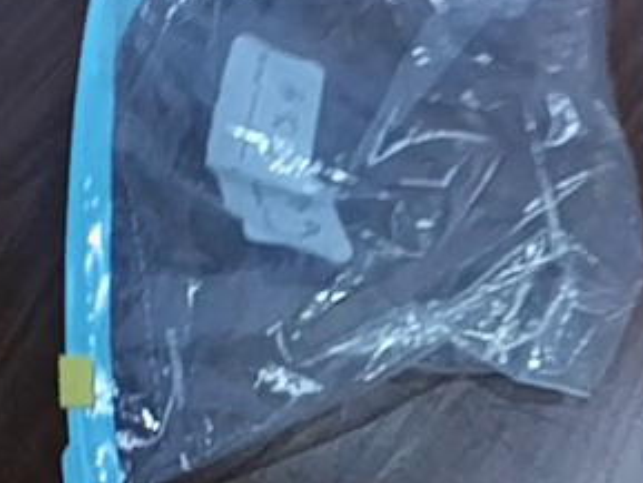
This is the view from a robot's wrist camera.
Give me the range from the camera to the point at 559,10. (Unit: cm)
about 26.5 centimeters
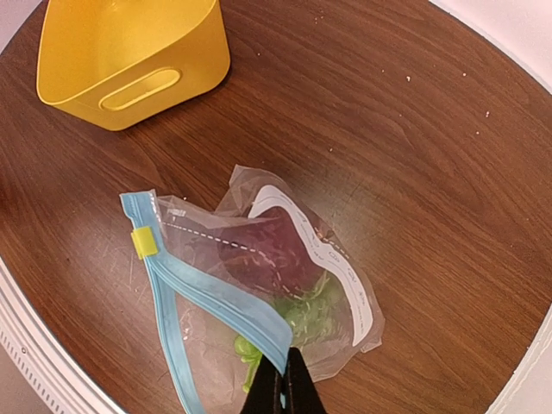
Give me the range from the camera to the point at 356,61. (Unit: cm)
about 31.0 centimeters
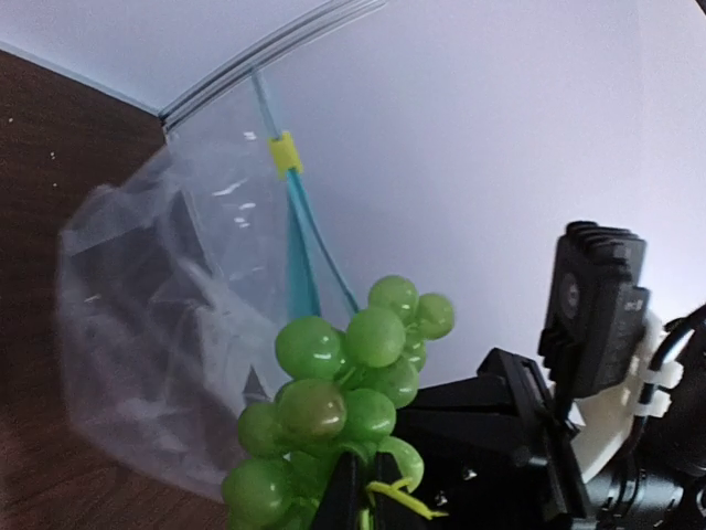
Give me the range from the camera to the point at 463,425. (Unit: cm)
about 12.3 centimeters
